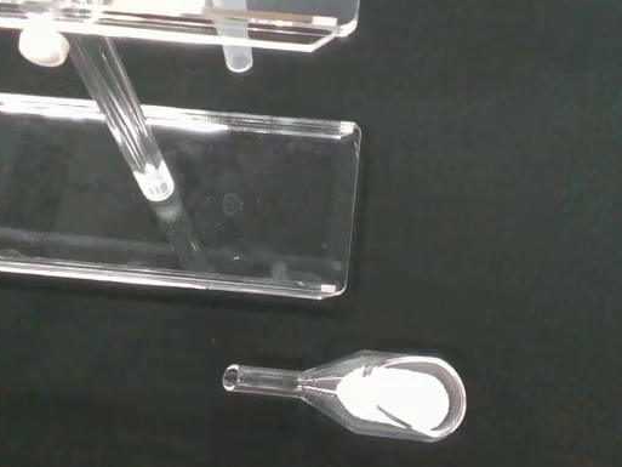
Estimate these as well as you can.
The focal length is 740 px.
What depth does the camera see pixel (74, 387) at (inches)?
13.5 inches

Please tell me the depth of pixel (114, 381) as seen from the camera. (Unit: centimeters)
34.4 centimeters

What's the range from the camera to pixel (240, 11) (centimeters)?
20.0 centimeters

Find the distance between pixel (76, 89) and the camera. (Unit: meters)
0.410 meters

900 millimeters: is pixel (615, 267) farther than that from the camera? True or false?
False

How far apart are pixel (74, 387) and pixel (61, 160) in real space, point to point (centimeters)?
12.0 centimeters

